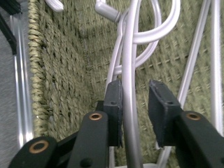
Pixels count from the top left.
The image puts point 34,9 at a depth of 115 mm.
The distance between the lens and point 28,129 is 905 mm.
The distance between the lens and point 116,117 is 78 mm.
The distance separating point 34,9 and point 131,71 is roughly 85 mm.
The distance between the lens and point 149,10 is 231 mm.
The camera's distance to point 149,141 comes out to 182 mm.
